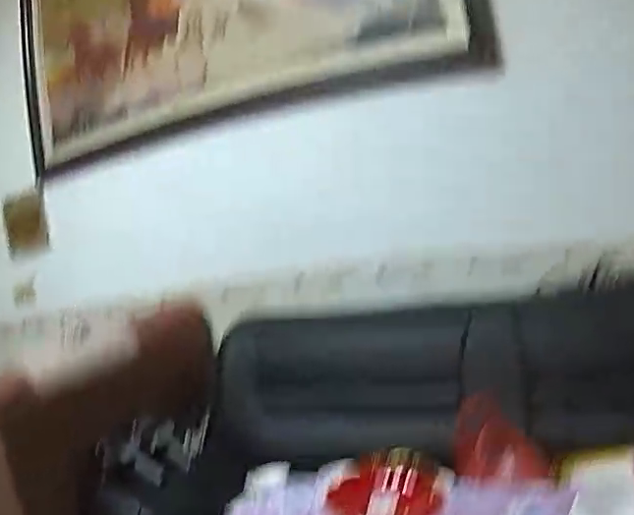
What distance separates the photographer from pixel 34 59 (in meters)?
2.409

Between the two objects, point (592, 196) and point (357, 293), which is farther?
point (357, 293)

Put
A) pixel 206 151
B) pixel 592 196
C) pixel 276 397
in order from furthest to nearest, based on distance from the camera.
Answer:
pixel 206 151 → pixel 276 397 → pixel 592 196

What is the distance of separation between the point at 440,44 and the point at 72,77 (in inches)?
59.09

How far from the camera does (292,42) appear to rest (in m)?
1.964

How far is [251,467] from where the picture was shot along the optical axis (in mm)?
1761

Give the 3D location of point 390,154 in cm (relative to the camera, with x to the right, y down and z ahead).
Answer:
(22.9, -33.1, 189.8)

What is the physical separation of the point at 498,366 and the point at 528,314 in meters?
0.177

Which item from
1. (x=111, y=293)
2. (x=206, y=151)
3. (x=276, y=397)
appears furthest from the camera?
(x=111, y=293)

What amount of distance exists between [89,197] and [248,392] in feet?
3.681

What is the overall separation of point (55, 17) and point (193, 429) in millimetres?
1862

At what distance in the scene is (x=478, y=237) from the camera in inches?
71.84

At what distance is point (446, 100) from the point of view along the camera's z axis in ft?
5.933

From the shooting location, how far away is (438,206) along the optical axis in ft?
6.107

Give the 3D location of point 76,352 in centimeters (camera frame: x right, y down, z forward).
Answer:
(-69.3, 24.8, 162.4)

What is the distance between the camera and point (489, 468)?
0.996 metres

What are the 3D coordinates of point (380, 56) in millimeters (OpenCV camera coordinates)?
(194, -652, 1860)

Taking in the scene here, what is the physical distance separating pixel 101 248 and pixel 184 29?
931mm

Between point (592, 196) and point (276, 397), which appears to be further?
point (276, 397)

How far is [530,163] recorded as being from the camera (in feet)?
5.705

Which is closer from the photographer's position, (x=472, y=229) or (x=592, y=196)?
(x=592, y=196)

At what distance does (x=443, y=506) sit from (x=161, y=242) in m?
1.723

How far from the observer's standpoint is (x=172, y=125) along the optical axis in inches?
85.61
